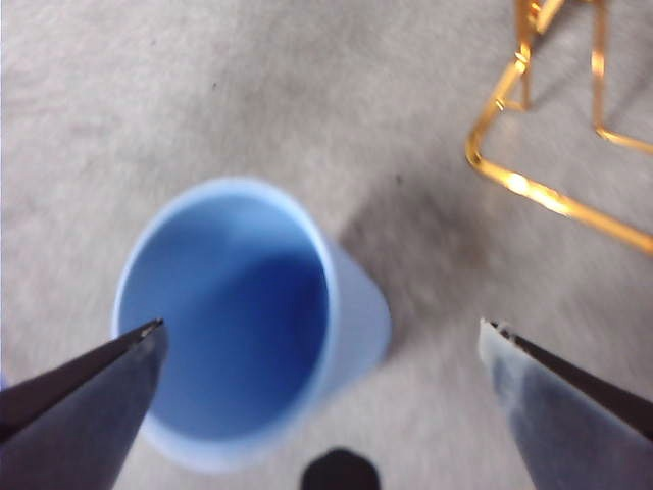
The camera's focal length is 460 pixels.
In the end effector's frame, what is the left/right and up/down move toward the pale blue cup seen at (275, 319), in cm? 3.0 cm to the left / 4.6 cm down
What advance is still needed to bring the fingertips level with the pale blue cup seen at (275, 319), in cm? 9.6 cm
